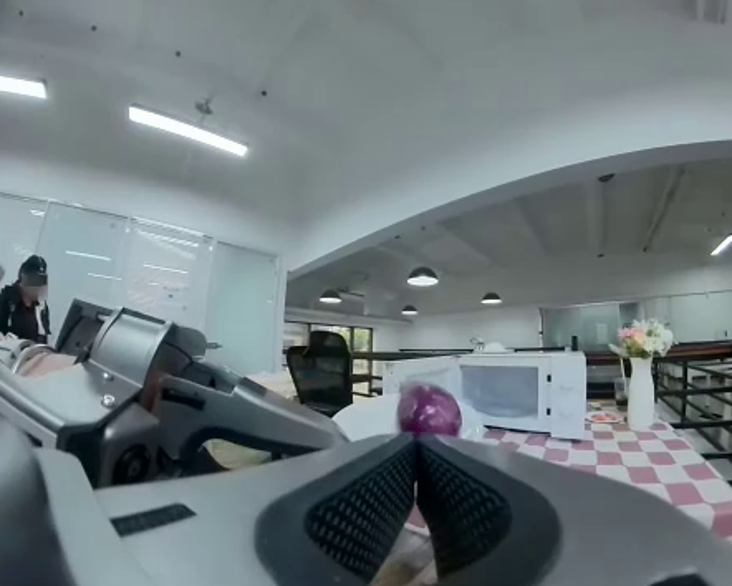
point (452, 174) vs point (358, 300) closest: Point (452, 174).
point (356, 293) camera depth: 6.19 m.
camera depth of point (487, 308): 5.65 m.
